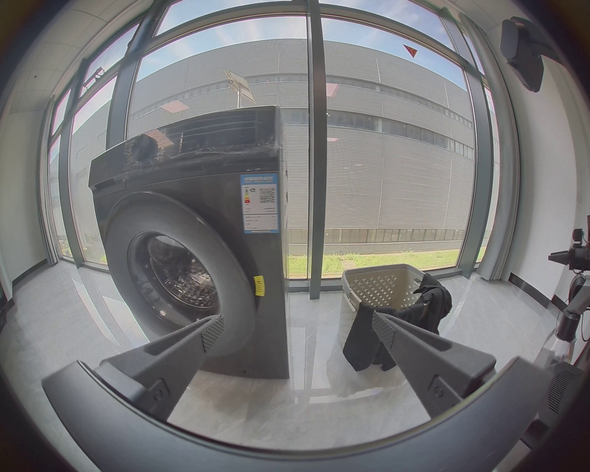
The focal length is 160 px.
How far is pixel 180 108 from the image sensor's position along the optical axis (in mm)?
726

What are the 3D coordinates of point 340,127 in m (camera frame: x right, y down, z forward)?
(0.269, -0.632, 0.800)

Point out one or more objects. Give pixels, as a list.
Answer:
- floor (320, 394)
- window (394, 185)

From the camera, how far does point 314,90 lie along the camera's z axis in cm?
61.4

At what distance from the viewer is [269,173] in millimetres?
266

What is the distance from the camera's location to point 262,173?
0.266m

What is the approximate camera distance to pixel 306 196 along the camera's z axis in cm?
91.1

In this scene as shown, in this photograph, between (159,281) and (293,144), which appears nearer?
(159,281)

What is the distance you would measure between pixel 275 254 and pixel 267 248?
0.065 feet

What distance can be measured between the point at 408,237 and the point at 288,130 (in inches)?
42.89

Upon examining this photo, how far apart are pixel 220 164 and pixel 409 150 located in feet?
3.775

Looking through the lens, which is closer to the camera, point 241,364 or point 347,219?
point 241,364

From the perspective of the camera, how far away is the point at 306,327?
30.12 inches

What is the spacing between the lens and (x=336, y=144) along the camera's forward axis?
0.836 metres

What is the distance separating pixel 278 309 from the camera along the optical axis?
1.185ft

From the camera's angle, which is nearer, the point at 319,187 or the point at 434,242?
the point at 319,187

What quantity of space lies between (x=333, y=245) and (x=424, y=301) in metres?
0.641

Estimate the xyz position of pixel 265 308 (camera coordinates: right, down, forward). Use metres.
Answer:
(-0.070, 0.175, 0.360)
